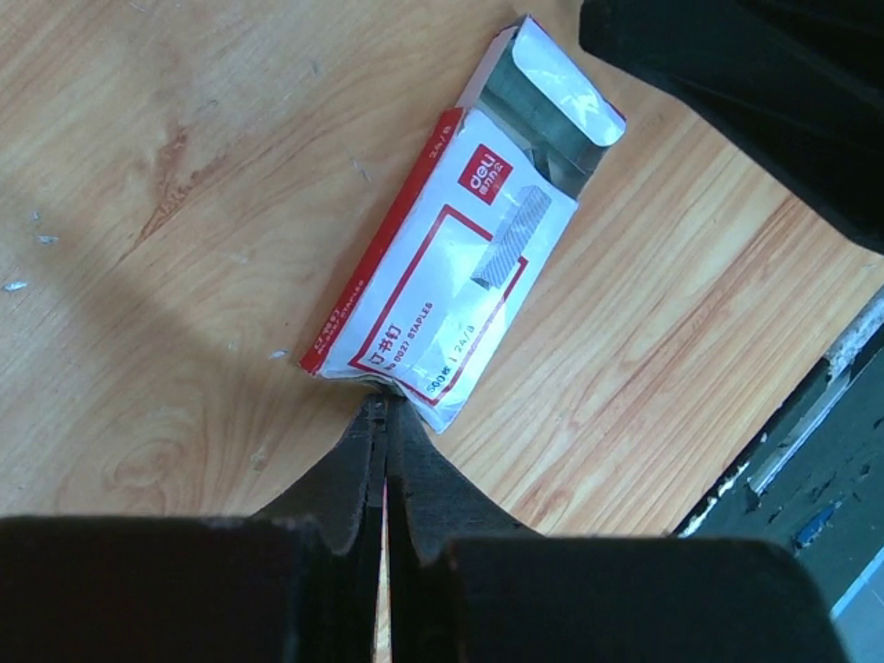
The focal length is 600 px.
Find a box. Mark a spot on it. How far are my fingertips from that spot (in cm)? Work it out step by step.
Where the fingertips would meet: at (384, 407), depth ≈ 14.9 cm
Box: at (457, 263), depth ≈ 13.6 cm
Forward = object depth - fingertip depth = 13.6 - 14.9 = -1.3 cm
Right of the fingertips ≈ 1.7 cm
Down from the fingertips ≈ -3.4 cm
Total distance = √(forward² + right² + down²) = √((-1.3)² + 1.7² + (-3.4)²) = 4.0 cm
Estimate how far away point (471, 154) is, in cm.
13.0
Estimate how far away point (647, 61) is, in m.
0.123
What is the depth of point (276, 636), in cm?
3.0
